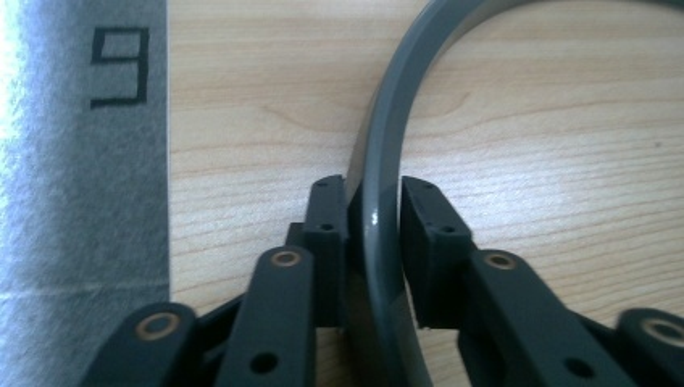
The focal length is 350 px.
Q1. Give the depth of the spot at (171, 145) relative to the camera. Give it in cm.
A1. The camera is 11.6 cm from the spot at (171, 145).

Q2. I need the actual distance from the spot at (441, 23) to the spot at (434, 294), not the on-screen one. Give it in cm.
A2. Around 8.0 cm.

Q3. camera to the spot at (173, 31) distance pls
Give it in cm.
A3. It's roughly 12.8 cm from the lens.

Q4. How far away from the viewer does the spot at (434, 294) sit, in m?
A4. That's 0.076 m.

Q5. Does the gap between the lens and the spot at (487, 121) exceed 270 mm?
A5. No.

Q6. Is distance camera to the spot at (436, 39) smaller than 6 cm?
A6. No.

